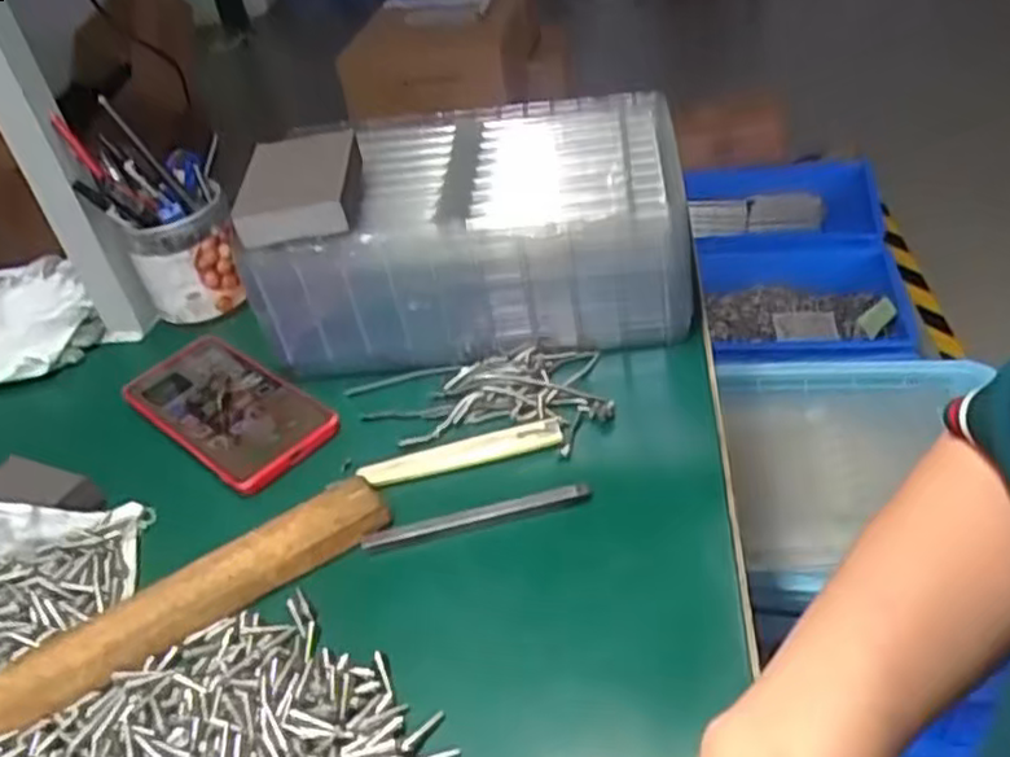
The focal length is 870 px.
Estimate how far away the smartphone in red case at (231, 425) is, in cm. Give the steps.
Edge pixels: (170, 355), (301, 462)
Physical size ≈ 11.3 cm
Size in the image = √((301 - 170)² + (462 - 355)²) = 169 px
Depth = focal length · physical size / size in the image = 870 · 11.3 / 169 = 58.2 cm
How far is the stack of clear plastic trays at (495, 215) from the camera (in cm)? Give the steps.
Edge pixels: (241, 260), (689, 215)
Physical size ≈ 31.8 cm
Size in the image = √((689 - 241)² + (260 - 215)²) = 450 px
Depth = focal length · physical size / size in the image = 870 · 31.8 / 450 = 61.5 cm
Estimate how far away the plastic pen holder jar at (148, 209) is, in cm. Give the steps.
Edge pixels: (103, 95), (177, 323)
Physical size ≈ 18.0 cm
Size in the image = √((177 - 103)² + (323 - 95)²) = 240 px
Depth = focal length · physical size / size in the image = 870 · 18.0 / 240 = 65.2 cm
